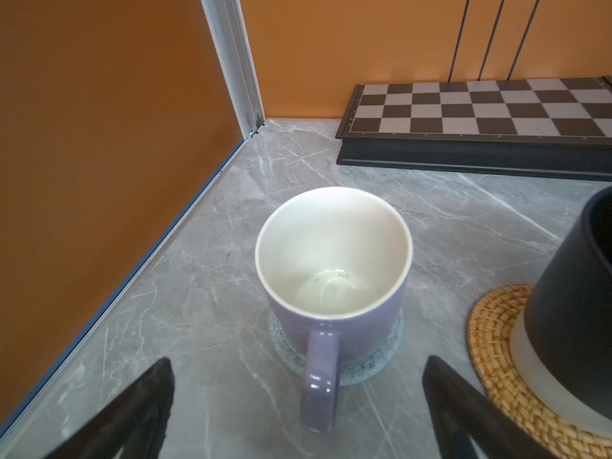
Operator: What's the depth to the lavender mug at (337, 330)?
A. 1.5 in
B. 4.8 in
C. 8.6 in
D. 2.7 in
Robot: B
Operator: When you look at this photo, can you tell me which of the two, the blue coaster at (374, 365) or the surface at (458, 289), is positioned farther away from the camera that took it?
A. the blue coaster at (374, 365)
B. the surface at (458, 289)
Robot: B
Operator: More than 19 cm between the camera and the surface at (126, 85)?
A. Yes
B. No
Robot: A
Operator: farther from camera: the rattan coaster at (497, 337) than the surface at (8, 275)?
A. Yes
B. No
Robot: B
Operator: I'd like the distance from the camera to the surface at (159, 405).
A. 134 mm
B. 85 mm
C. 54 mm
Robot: B
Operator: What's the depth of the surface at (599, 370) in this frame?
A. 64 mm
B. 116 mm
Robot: B
